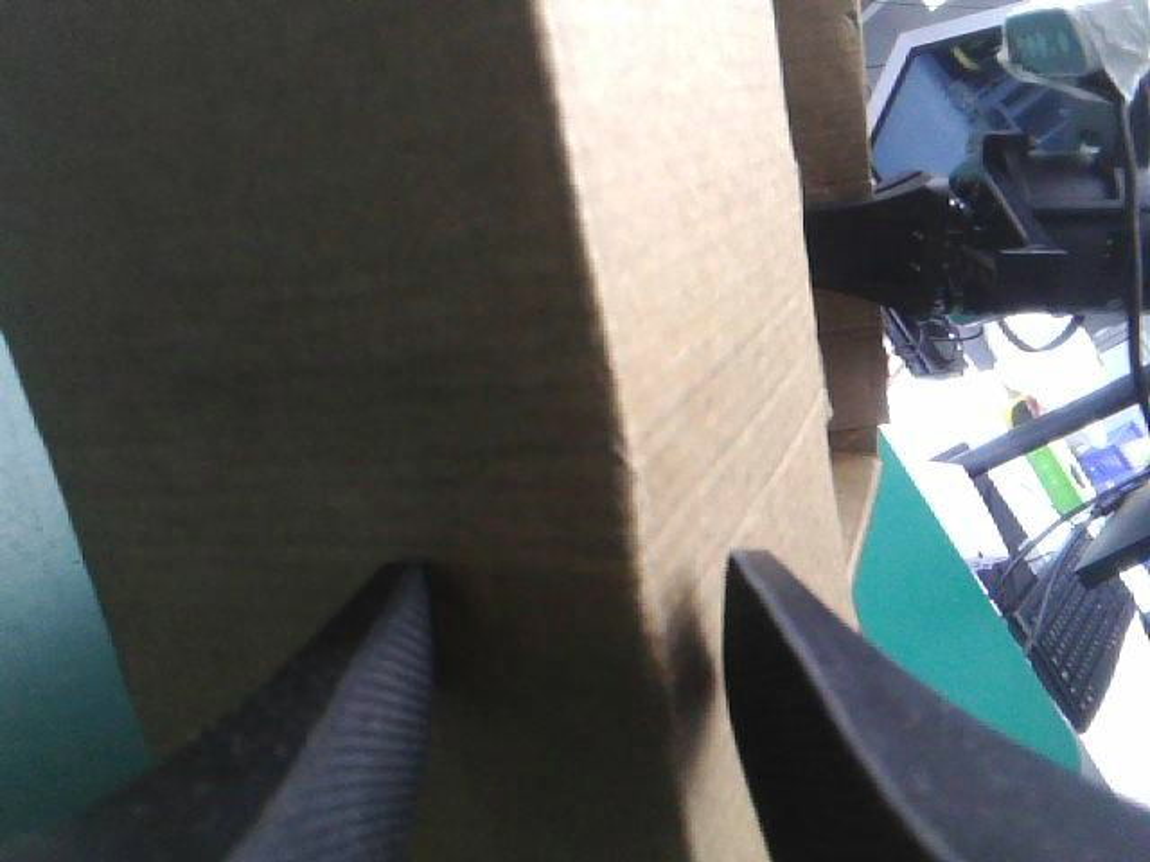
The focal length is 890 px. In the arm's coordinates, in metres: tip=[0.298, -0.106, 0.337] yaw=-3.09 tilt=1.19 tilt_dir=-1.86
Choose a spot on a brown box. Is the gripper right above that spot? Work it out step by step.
Brown box: pixel (378, 282)
Going straight down, the gripper lands at: (579, 619)
Error right in the image ≈ -0.043 m
Error up in the image ≈ 0.027 m
Image right, in the arm's axes = (cos(yaw), sin(yaw)) = (cos(-3.09), sin(-3.09)) = (-0.999, -0.052)
Image up, in the arm's axes = (-sin(yaw), cos(yaw)) = (0.052, -0.999)
Move = error right · image right + error up · image up = -0.043 · (-0.999, -0.052) + 0.027 · (0.052, -0.999) = (0.044, -0.025) m
Goal = tip + move = (0.298, -0.106) + (0.044, -0.025) = (0.342, -0.131) m
Distance to move = √(0.044² + (-0.025)²) = 0.051 m
Lined up (within 0.02 m)? 0.051 ≥ 0.02, so no
